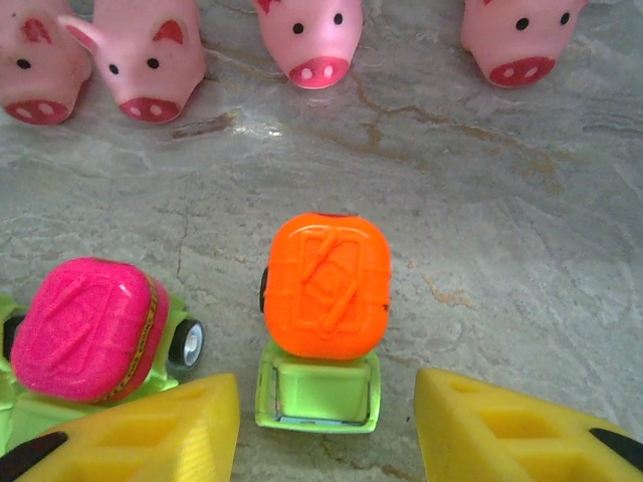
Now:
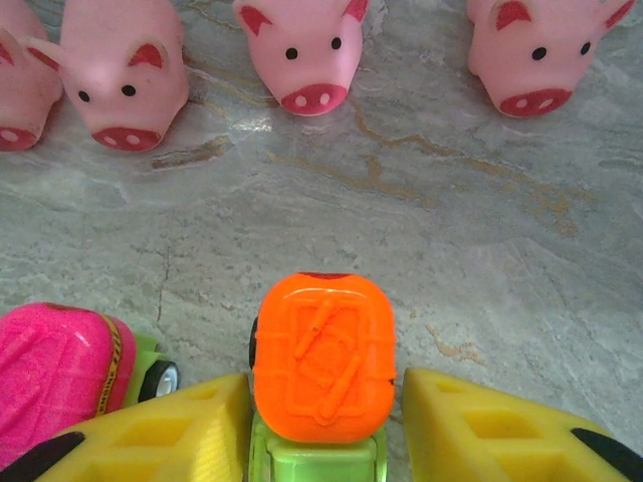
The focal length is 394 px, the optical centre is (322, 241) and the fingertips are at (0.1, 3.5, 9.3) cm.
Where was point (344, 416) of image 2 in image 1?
[342, 332]
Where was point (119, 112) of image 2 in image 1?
[144, 84]
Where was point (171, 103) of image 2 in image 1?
[190, 78]
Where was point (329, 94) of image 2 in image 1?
[332, 67]
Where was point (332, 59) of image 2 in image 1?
[334, 34]
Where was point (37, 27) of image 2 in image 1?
[71, 11]
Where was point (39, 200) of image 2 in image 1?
[71, 168]
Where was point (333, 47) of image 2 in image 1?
[335, 23]
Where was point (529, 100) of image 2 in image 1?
[516, 69]
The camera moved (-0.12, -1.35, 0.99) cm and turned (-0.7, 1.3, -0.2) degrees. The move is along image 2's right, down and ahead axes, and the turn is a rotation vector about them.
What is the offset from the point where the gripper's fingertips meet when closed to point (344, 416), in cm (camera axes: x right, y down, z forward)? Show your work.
In image 1: (342, 332)
Lens distortion: small
Without the rotation = (342, 332) rotated by (0.7, -1.3, 0.2) degrees = (333, 327)
Parallax in y = 327 − 416 = -89 px
Pixels from centre = 327 − 241 = 86 px
Depth = (focal length × move down − pixels from centre × move ahead) ÷ parallax = (394 × (-1.35) − 86 × 0.99) ÷ (-89) = (-531.9 − 85.14) ÷ (-89) = -617.04 ÷ (-89) = 6.9 cm
Right of the camera = (x − centre x) × depth ÷ focal length = (344 − 322) × 6.9 ÷ 394 = 0.4 cm
Down from the camera = (y − centre y) × depth ÷ focal length = (416 − 241) × 6.9 ÷ 394 = 3.1 cm
From the fingertips = (right, down, depth) − fingertips = (0.4, 3.1, 6.9) − (0.1, 3.5, 9.3) = (0.3, -0.4, -2.4) cm
Would closing now pinch that exact spot? maybe
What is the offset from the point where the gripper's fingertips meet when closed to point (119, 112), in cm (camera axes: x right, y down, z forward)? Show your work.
In image 1: (144, 84)
Lens distortion: small
Without the rotation = (144, 84) rotated by (0.7, -1.3, 0.2) degrees = (133, 76)
Parallax in y = 76 − 112 = -36 px
Pixels from centre = 76 − 241 = -165 px
Depth = (focal length × move down − pixels from centre × move ahead) ÷ parallax = (394 × (-1.35) − (-165) × 0.99) ÷ (-36) = (-531.9 − (-163.35)) ÷ (-36) = -368.55 ÷ (-36) = 10.2 cm
Right of the camera = (x − centre x) × depth ÷ focal length = (119 − 322) × 10.2 ÷ 394 = -5.3 cm
Down from the camera = (y − centre y) × depth ÷ focal length = (112 − 241) × 10.2 ÷ 394 = -3.3 cm
From the fingertips = (right, down, depth) − fingertips = (-5.3, -3.3, 10.2) − (0.1, 3.5, 9.3) = (-5.4, -6.8, 0.9) cm
Would closing now pinch that exact spot? no
